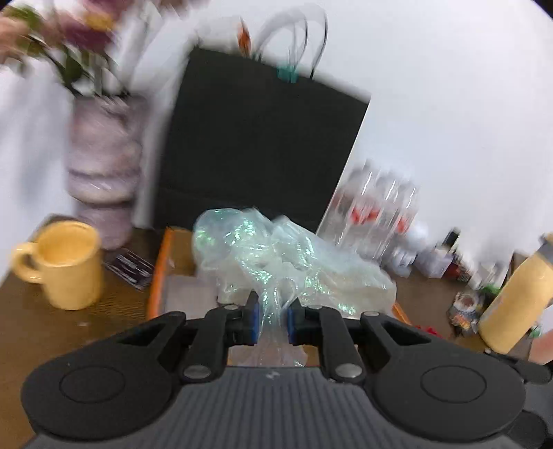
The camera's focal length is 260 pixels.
**Question:** For this image, determine the depth of pixel 354,161.
**Answer:** 48.9 cm

**Question:** Which of pixel 88,271 and pixel 325,232 is the camera farther from?
**Answer:** Pixel 325,232

**Question:** For this image, determine the depth of pixel 81,333.
**Answer:** 22.7 cm

**Question:** Estimate the distance that separates pixel 81,333 and pixel 136,121.
**Answer:** 28.0 cm

**Question:** What's the distance to pixel 212,200 from the camera position?
**Answer:** 34.8 cm

